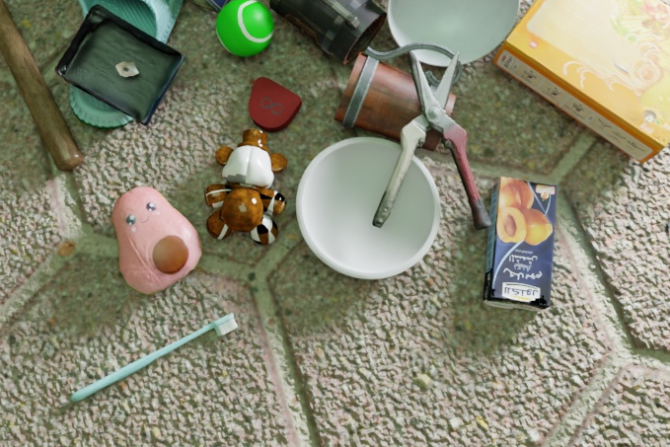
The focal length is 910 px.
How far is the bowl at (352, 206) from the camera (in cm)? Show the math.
Endpoints: (295, 208), (440, 208)
Actual size ≈ 15.2 cm
Size in the image = 440 - 295 = 145 px
Depth = focal length · actual size / size in the image = 910 · 15.2 / 145 = 95.4 cm
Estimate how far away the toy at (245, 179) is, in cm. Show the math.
Endpoints: (255, 128), (256, 243)
Actual size ≈ 12.2 cm
Size in the image = √((256 - 255)² + (243 - 128)²) = 115 px
Depth = focal length · actual size / size in the image = 910 · 12.2 / 115 = 96.5 cm
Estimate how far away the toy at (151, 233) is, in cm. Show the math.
Endpoints: (149, 186), (149, 293)
Actual size ≈ 11.2 cm
Size in the image = 293 - 186 = 107 px
Depth = focal length · actual size / size in the image = 910 · 11.2 / 107 = 95.3 cm
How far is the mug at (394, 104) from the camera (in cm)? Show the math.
Endpoints: (349, 76), (451, 113)
Actual size ≈ 11.6 cm
Size in the image = √((451 - 349)² + (113 - 76)²) = 109 px
Depth = focal length · actual size / size in the image = 910 · 11.6 / 109 = 96.8 cm
